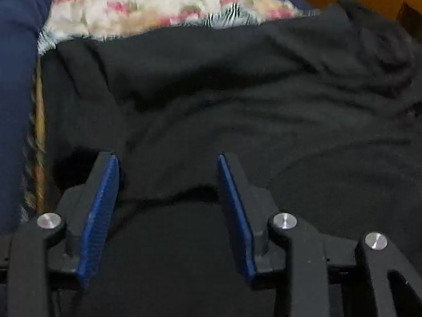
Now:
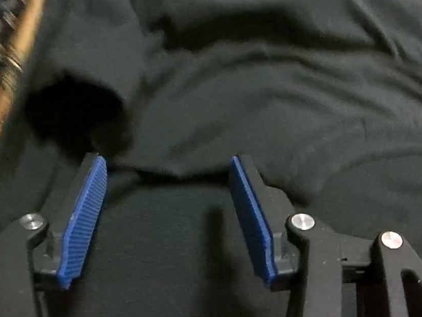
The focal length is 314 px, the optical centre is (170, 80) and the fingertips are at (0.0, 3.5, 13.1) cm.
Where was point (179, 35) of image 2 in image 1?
[146, 101]
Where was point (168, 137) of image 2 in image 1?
[152, 174]
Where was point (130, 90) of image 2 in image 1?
[120, 149]
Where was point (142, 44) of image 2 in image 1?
[120, 112]
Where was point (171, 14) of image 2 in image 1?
[137, 89]
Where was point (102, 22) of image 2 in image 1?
[91, 105]
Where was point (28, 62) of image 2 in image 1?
[46, 142]
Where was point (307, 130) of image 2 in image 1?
[249, 151]
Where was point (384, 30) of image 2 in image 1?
[308, 56]
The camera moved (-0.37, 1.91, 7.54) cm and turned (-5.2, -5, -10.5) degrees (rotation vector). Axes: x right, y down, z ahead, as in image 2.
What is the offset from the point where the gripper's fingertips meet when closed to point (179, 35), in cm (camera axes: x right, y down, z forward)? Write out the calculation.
In image 1: (146, 101)
Lens distortion: small
Corrected for the turn = (146, 101) rotated by (5.2, 5, 10.5) degrees = (173, 70)
Shift in y = 70 - 35 = 35 px
Pixels from centre = 70 - 80 = -10 px
Depth = (focal length * move down - pixels from centre * move ahead) / shift = (314 * 1.91 - (-10) * 7.54) / 35 = (599.74 - (-75.4)) / 35 = 675.14 / 35 = 19.3 cm
Right of the camera = (x - centre x) * depth / focal length = (179 - 170) * 19.3 / 314 = 0.6 cm
Down from the camera = (y - centre y) * depth / focal length = (35 - 80) * 19.3 / 314 = -2.8 cm
Offset = (right, down, depth) - fingertips = (0.6, -2.8, 19.3) - (0.0, 3.5, 13.1) = (0.6, -6.3, 6.2) cm
Would the fingertips close on that exact spot? no
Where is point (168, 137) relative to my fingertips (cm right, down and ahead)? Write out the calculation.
In image 1: (152, 174)
Lens distortion: small
Corrected for the turn = (152, 174) rotated by (5.2, 5, 10.5) degrees = (166, 141)
Shift in y = 141 - 137 = 4 px, too small to triangulate
Depth ≈ 15.1 cm
Right of the camera = (x - centre x) * depth / focal length = (168 - 170) * 15.1 / 314 = -0.1 cm
Down from the camera = (y - centre y) * depth / focal length = (137 - 80) * 15.1 / 314 = 2.7 cm
Offset = (right, down, depth) - fingertips = (-0.1, 2.7, 15.1) - (0.0, 3.5, 13.1) = (-0.1, -0.8, 2.0) cm
Would the fingertips close on that exact spot? no
